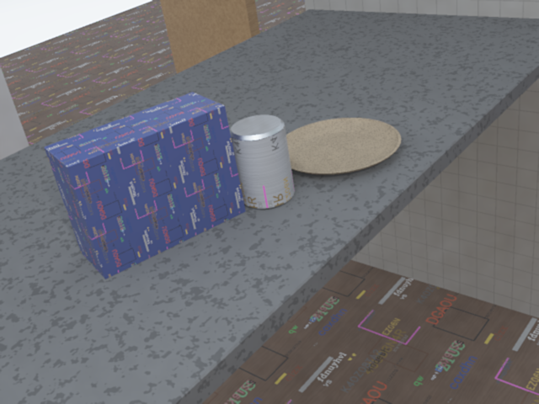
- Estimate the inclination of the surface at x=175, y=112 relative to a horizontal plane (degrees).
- 0°.
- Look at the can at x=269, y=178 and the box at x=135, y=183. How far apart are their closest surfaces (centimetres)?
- 0.7 cm.
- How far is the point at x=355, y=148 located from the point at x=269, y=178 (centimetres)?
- 19.7 cm.
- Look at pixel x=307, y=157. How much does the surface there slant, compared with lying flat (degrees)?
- 0°.
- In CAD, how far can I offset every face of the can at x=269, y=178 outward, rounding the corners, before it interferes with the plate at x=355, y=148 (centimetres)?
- 2.1 cm.
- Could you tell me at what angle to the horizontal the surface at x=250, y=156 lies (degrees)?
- 90°.
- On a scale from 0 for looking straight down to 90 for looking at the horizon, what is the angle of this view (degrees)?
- 61°.
